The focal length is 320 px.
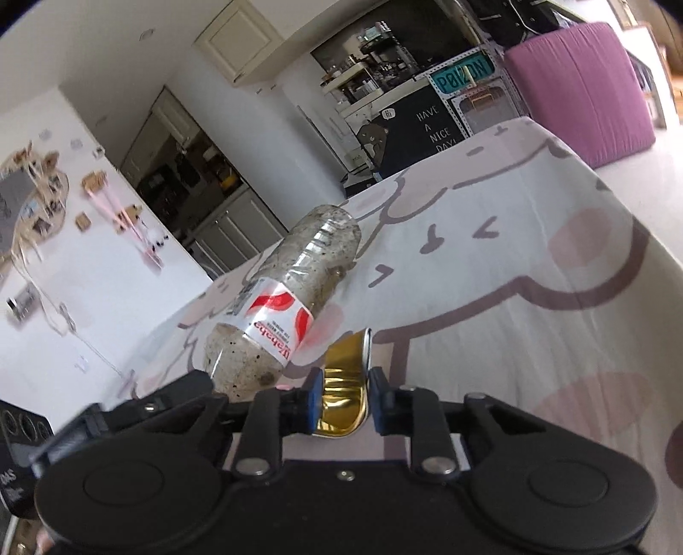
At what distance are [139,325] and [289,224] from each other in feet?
4.961

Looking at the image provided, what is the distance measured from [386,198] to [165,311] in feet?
3.432

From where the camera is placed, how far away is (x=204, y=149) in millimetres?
2156

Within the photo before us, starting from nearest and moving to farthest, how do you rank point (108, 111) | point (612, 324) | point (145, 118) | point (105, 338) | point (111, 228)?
point (612, 324) → point (105, 338) → point (111, 228) → point (108, 111) → point (145, 118)

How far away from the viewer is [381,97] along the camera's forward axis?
1.629 meters

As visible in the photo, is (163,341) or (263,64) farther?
(263,64)

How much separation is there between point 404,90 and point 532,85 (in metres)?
0.746

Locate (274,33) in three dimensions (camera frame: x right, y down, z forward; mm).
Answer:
(-436, -1538, 1346)

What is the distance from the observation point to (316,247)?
10.24 inches

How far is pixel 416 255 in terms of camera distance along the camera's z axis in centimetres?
24.8

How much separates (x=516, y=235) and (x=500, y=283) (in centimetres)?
4.4

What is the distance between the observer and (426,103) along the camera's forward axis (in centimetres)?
156.9

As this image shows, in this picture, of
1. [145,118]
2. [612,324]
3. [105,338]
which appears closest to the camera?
[612,324]

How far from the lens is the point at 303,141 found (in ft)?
6.833

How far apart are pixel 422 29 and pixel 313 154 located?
3.975 ft

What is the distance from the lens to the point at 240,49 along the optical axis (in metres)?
1.440

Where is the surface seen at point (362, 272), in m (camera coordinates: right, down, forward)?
(0.012, -0.022, 0.286)

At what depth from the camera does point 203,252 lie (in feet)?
9.004

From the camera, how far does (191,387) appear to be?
5.89 inches

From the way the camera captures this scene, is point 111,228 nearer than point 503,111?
Yes

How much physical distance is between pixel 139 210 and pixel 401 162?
1527mm

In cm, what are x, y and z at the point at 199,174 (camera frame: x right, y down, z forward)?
(-144.7, -118.4, 268.6)
